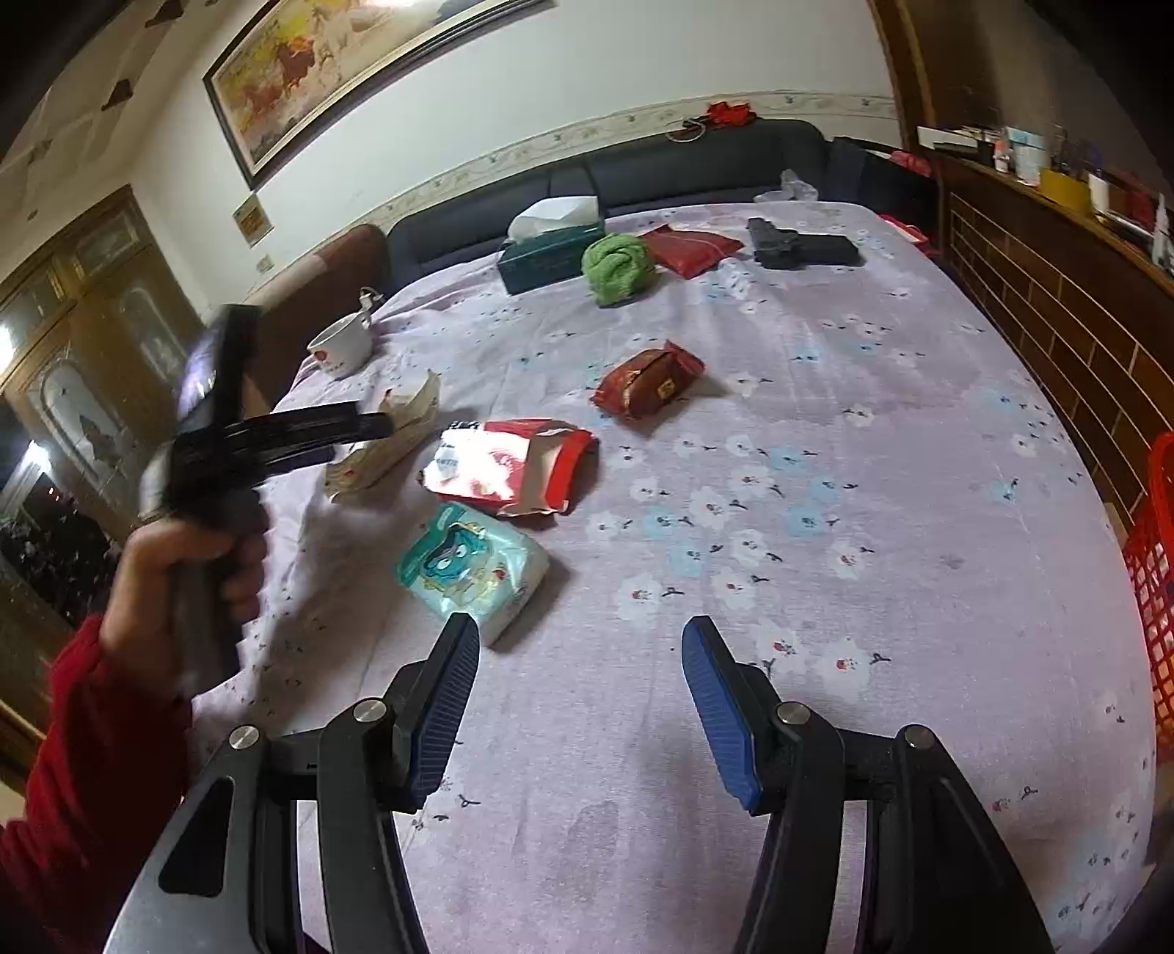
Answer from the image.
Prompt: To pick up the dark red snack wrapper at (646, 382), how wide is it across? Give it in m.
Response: approximately 0.035 metres

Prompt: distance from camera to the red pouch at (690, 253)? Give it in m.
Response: approximately 0.422 metres

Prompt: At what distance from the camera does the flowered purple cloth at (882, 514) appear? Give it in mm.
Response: approximately 180 millimetres

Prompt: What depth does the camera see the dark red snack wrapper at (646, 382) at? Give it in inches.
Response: approximately 10.3 inches

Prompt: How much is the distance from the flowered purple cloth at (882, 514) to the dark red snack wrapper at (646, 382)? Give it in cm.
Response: approximately 15.5 centimetres

